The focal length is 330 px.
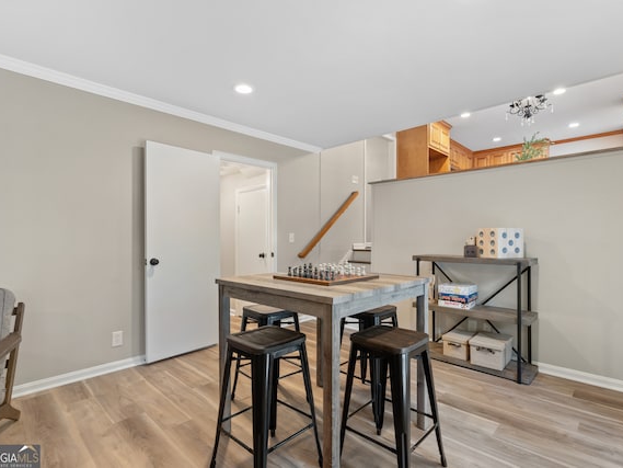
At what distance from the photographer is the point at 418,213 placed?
3579 mm

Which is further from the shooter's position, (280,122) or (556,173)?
(280,122)

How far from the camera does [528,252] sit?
284 centimetres

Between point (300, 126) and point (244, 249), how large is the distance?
6.94ft

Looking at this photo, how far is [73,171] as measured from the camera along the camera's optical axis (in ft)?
8.84

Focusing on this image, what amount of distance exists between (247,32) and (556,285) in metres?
3.06

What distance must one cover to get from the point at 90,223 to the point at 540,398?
373 centimetres

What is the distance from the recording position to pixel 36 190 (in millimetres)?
2534

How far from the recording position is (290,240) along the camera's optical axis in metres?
4.45

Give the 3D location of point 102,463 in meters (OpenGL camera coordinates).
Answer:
(-1.08, -1.18, -1.72)

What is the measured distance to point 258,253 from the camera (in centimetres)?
469

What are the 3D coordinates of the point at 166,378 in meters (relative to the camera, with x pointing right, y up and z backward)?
(-1.18, -1.19, -2.72)

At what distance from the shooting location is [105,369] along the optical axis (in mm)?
2841

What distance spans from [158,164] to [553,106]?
5.08 meters

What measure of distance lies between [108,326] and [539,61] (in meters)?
4.00

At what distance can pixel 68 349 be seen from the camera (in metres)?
2.67

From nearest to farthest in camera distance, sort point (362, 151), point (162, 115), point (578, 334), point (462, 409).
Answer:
point (462, 409)
point (578, 334)
point (162, 115)
point (362, 151)

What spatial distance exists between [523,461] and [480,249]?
1653 mm

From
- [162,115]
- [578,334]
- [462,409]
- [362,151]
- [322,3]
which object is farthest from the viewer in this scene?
[362,151]

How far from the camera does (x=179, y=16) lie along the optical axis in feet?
6.29

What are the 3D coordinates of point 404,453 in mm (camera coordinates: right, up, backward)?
(410, -960, -1419)

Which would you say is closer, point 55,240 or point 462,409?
point 462,409
